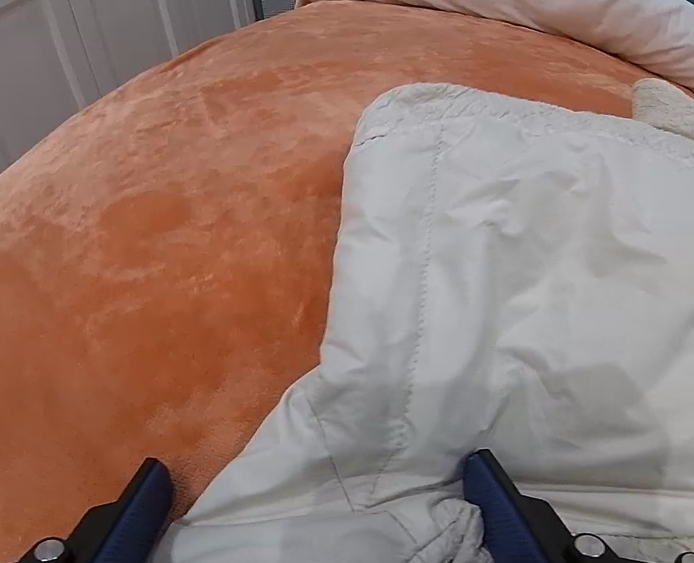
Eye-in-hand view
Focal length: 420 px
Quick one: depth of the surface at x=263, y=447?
The surface at x=263, y=447 appears at a camera distance of 99 mm.

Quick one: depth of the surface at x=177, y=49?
The surface at x=177, y=49 appears at a camera distance of 1136 mm.

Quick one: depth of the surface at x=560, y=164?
The surface at x=560, y=164 appears at a camera distance of 129 mm.

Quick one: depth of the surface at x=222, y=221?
The surface at x=222, y=221 appears at a camera distance of 179 mm.

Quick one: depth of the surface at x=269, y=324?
The surface at x=269, y=324 appears at a camera distance of 139 mm.

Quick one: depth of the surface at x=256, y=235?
The surface at x=256, y=235 appears at a camera distance of 171 mm.

